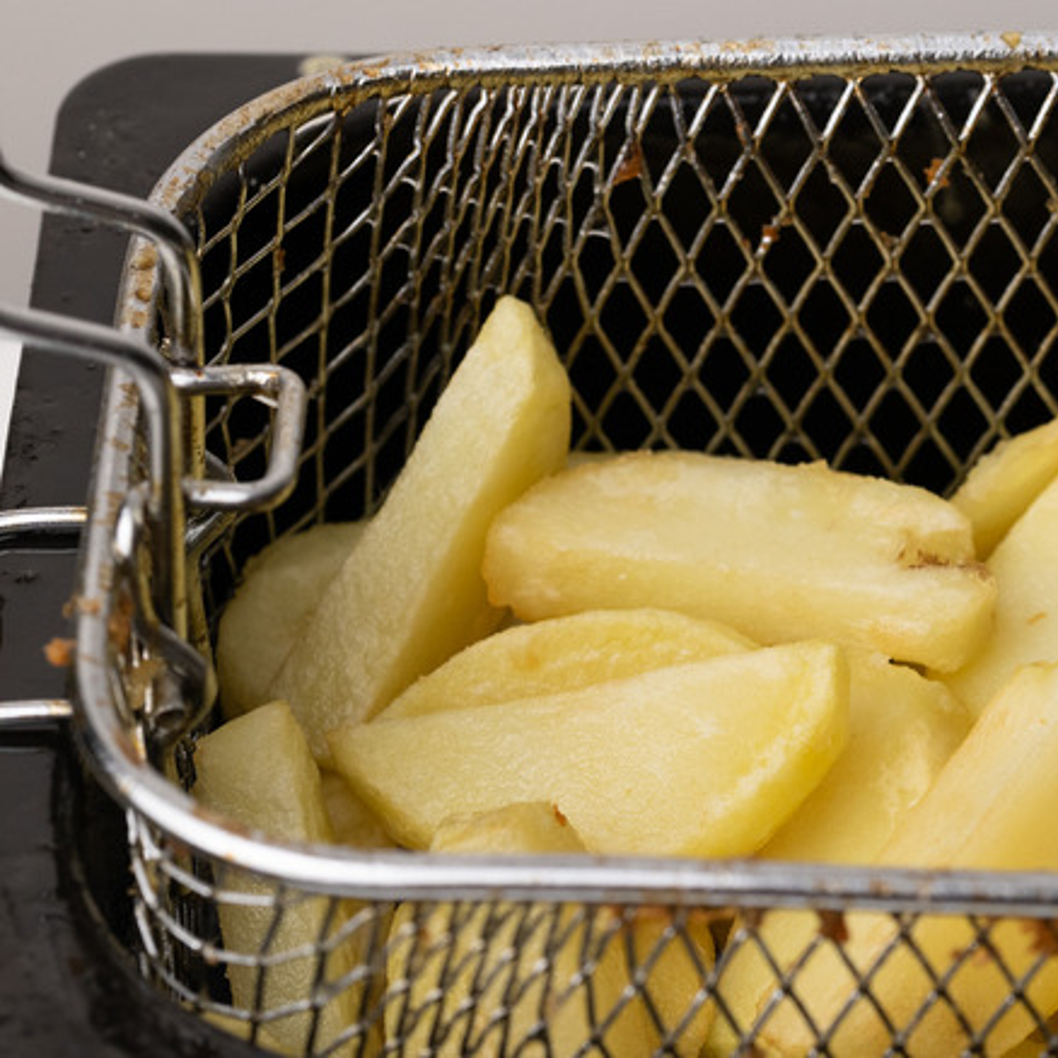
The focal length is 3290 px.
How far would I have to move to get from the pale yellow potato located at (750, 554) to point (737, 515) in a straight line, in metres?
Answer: 0.01 m or so.
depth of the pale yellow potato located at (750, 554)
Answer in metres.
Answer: It's about 0.44 m away.
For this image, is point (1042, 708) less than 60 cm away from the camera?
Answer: Yes
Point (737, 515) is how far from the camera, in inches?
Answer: Maybe 18 in.
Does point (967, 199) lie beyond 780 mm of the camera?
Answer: No
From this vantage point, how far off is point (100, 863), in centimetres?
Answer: I'd say 39 cm.
